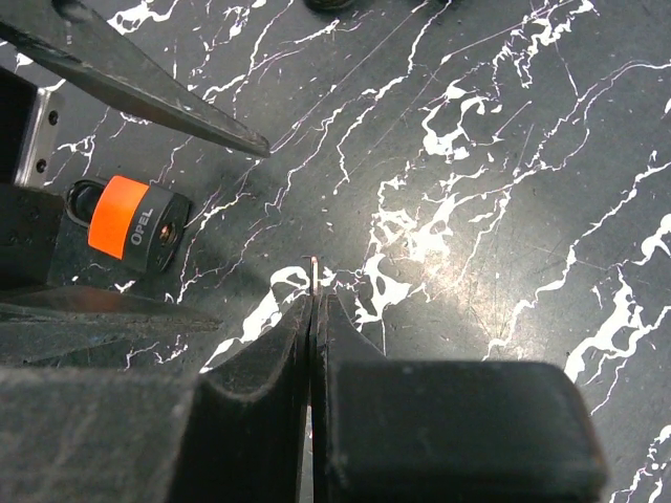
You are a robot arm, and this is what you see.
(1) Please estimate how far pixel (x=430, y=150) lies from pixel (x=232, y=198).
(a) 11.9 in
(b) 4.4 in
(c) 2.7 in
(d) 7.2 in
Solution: b
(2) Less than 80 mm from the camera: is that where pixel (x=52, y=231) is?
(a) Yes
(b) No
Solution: b
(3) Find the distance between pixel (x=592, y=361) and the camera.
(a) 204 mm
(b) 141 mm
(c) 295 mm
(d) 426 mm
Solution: a
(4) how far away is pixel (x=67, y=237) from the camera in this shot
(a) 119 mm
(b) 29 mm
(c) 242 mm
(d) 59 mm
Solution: c
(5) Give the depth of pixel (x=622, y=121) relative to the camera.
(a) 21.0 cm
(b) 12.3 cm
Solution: a
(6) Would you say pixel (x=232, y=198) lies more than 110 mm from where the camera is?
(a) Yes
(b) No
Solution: a
